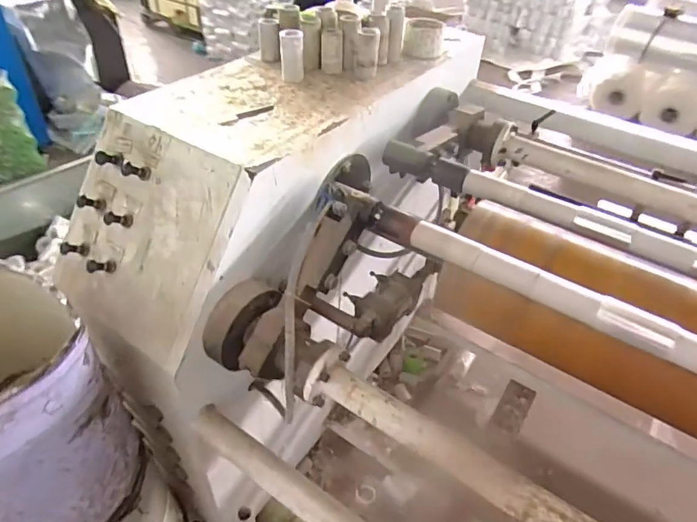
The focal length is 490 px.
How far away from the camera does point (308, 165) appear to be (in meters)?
0.76

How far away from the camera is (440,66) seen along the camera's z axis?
0.99 m

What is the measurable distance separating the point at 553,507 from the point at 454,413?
101.4 cm

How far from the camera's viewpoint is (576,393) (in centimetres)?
151.1

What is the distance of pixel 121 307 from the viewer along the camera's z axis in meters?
0.76

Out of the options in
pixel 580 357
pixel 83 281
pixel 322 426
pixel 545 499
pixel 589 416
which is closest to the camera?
pixel 545 499

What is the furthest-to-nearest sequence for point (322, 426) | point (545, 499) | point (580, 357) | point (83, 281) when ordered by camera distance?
point (322, 426) → point (83, 281) → point (580, 357) → point (545, 499)

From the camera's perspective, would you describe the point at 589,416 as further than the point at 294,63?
Yes

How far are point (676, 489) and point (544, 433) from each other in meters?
0.36

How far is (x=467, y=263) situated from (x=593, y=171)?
0.41 metres

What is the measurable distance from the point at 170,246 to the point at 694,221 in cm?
85.7

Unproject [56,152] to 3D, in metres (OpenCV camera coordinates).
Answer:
(-1.496, -0.555, 2.489)

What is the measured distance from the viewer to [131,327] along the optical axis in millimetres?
749

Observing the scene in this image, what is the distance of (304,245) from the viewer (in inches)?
29.07

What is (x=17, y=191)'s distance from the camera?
186.6cm

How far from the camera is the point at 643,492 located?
139.6 cm

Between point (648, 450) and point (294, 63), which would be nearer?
point (294, 63)

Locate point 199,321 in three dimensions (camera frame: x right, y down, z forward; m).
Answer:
(-0.216, 0.088, 0.701)

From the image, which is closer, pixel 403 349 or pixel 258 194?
pixel 258 194

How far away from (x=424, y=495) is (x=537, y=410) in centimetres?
50.5

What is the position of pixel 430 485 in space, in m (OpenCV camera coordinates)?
(0.218, 0.603, 1.301)

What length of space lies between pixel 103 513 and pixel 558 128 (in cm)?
121.5

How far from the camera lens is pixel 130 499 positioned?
31.83 inches
